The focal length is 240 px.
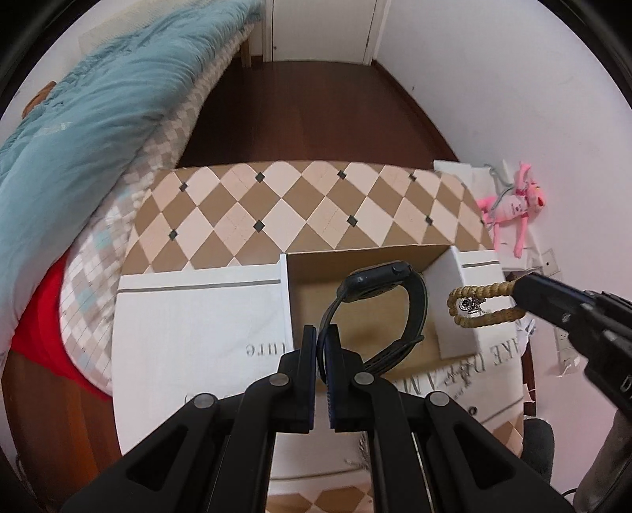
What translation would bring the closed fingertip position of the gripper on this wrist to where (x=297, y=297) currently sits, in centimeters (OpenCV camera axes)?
(-2.2, -0.3, 13.0)

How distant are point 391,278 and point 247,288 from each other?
184 millimetres

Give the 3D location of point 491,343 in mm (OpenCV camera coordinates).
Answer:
(240, 104, 259)

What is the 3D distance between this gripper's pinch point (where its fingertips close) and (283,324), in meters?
0.127

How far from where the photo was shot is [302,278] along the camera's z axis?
0.256 m

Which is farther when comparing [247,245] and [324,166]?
[324,166]

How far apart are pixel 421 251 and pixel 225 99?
1496 millimetres

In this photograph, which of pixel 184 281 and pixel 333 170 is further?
pixel 333 170

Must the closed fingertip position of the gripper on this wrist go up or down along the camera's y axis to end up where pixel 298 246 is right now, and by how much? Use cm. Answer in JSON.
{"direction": "up", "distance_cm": 6.1}

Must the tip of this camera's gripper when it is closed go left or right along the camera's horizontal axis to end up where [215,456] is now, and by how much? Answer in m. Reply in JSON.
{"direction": "left", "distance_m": 0.030}

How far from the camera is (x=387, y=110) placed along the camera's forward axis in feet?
3.965

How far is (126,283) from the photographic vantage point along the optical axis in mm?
245

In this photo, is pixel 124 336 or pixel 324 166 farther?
pixel 324 166

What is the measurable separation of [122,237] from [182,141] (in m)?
0.267

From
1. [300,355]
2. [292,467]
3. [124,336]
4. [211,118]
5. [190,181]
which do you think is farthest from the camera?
[211,118]

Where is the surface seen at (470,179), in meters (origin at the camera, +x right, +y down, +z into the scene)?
(0.551, -0.320, 0.706)

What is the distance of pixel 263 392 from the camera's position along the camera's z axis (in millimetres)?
71

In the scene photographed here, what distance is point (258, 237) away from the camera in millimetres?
287

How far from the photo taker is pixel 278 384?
2.93 inches

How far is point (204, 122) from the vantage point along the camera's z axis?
1.020 meters

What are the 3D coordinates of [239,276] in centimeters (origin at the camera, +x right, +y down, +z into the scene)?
(-8.9, 1.0, 26.6)

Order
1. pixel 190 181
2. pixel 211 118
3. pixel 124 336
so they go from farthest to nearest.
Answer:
pixel 211 118 > pixel 190 181 > pixel 124 336

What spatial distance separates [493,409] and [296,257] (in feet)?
1.076

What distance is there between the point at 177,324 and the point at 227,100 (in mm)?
1441

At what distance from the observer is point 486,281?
29.5 centimetres

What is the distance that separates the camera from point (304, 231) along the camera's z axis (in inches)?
11.67

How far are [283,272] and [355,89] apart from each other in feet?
5.378
